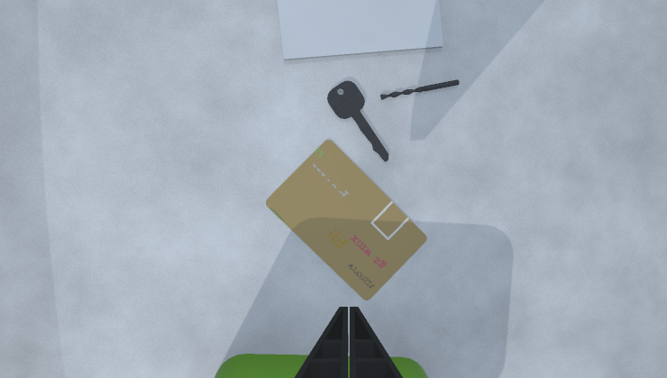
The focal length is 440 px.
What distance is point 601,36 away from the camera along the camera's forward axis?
0.881 ft

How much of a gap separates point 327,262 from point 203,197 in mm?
82

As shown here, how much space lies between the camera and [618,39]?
26.9 centimetres

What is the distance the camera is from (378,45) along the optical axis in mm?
256

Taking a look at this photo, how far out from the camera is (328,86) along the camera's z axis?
0.849 ft

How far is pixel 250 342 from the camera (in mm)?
263

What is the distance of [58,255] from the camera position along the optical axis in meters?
0.253

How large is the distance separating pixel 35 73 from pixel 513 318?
31.2 centimetres

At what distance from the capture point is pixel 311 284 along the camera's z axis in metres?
0.264

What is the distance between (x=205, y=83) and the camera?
0.834 ft

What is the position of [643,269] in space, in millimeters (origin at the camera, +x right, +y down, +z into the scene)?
(200, 52, 277)

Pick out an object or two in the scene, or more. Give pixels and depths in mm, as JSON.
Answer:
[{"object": "card", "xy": [346, 219], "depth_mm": 262}, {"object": "tile", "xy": [357, 12], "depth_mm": 255}, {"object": "key", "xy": [352, 108], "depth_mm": 258}]

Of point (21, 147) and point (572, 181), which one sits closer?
point (21, 147)

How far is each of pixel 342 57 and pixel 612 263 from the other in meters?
0.214

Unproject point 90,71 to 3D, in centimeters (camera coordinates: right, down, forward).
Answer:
(-13.4, -6.5, 25.0)

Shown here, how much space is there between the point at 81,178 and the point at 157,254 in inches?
2.33
